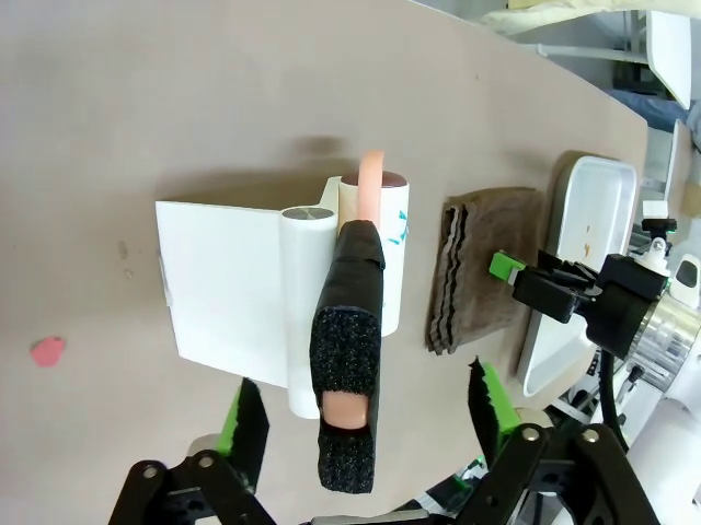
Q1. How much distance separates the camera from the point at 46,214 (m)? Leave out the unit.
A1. 0.164

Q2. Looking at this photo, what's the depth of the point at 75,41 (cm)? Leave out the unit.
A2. 13.8

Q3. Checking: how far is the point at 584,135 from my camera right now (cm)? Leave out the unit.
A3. 45.5

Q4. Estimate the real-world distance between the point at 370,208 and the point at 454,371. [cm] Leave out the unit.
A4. 31.5

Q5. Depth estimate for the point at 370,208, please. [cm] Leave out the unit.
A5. 18.8

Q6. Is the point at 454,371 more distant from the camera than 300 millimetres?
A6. yes

